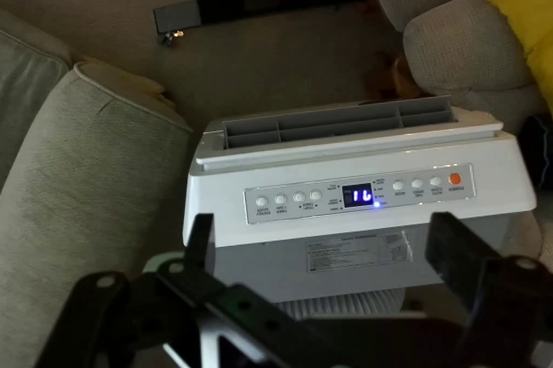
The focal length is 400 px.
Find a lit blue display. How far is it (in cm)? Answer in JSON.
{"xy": [357, 195], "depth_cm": 53.8}
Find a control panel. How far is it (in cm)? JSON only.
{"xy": [325, 208], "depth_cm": 53.9}
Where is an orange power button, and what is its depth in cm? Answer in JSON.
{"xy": [453, 179], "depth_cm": 53.7}
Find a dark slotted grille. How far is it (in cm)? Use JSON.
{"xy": [339, 124], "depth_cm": 59.8}
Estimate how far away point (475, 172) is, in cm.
53.8
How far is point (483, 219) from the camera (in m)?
0.548
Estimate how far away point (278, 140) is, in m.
0.600
